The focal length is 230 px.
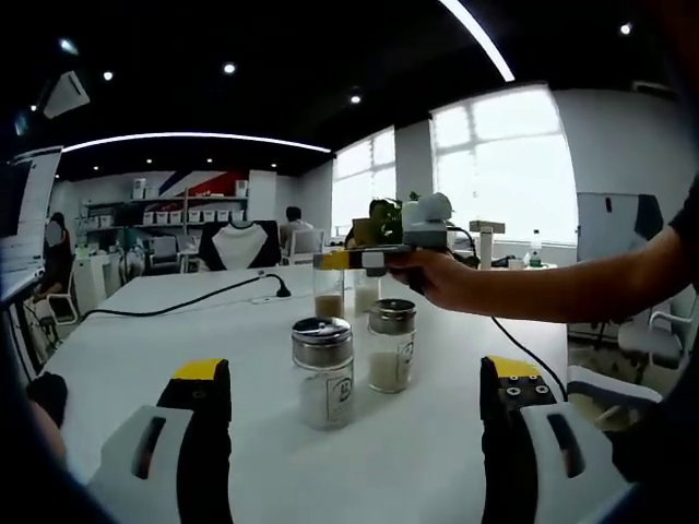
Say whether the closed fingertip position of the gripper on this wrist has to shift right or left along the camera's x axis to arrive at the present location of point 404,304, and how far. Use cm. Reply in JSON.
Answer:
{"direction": "right", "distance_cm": 4.7}

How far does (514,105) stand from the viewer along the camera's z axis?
1.635 metres

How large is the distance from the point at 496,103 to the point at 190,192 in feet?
18.030

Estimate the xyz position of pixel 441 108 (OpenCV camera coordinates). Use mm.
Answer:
(1092, -1979, 2343)

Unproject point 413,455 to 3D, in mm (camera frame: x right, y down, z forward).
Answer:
(40, 138, 116)

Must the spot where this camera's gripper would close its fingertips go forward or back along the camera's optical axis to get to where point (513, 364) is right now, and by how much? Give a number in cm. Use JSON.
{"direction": "back", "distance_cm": 4.2}

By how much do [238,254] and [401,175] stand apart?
2558 millimetres

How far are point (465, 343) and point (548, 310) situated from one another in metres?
0.138

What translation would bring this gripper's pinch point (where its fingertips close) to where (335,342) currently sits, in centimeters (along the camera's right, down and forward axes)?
(-1.1, 0.2, 1.8)

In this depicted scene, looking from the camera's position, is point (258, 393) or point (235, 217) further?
point (235, 217)

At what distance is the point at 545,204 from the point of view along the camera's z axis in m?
1.636

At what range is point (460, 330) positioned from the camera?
13.79 inches

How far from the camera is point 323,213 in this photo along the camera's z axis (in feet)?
15.238

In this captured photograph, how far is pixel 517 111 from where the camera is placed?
5.390 feet

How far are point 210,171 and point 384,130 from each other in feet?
12.297

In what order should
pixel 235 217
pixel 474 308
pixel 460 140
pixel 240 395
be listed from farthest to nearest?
pixel 235 217 > pixel 460 140 > pixel 474 308 > pixel 240 395

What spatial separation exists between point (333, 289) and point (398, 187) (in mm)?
2974

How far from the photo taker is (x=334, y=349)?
0.463ft

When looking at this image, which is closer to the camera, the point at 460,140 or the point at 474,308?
the point at 474,308

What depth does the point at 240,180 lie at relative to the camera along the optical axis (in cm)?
432.2

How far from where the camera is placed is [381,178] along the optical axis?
3408 millimetres

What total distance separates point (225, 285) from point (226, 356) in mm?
488

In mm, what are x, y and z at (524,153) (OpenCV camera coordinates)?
(1734, -1122, 1710)

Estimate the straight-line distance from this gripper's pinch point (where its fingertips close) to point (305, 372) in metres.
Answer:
0.043

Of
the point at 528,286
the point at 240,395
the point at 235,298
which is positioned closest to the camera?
the point at 240,395

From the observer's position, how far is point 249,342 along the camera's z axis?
0.969 feet

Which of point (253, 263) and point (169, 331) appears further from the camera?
point (253, 263)
